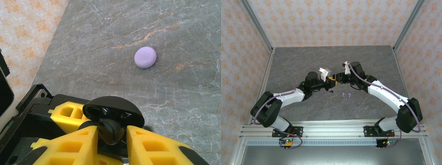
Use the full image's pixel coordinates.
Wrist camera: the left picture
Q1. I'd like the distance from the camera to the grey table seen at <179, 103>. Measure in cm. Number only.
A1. 24.6

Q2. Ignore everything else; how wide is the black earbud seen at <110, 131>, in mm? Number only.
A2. 19

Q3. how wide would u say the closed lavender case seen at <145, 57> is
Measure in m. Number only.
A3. 0.049

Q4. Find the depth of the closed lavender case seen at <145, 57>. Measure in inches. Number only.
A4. 11.4

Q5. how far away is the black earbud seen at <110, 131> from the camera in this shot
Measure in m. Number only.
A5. 0.087

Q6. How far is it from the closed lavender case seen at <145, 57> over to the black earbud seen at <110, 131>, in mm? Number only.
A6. 231

